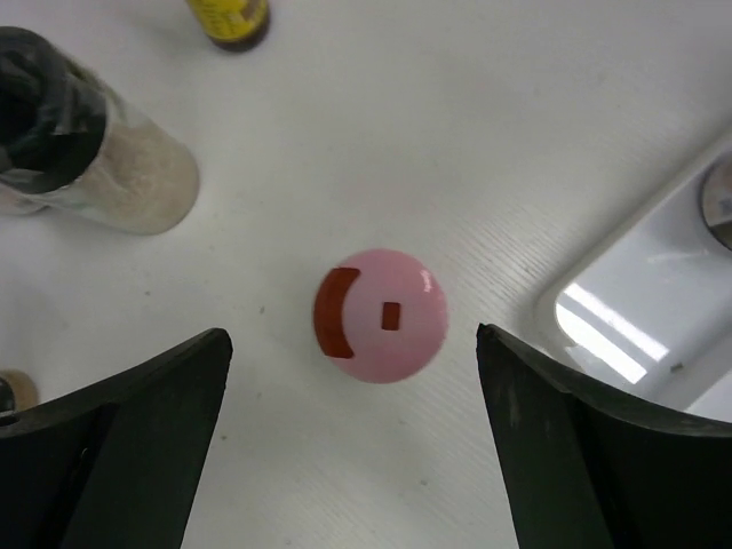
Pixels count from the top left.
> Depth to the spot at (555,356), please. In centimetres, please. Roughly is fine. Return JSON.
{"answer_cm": 25}
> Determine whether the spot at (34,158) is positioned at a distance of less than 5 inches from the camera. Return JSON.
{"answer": false}
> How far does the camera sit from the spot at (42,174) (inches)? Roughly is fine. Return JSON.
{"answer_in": 7}
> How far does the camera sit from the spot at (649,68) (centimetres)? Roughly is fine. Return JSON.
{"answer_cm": 26}
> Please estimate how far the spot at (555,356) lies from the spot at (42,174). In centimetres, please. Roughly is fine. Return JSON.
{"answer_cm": 26}
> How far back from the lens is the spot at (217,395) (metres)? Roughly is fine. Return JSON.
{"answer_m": 0.14}
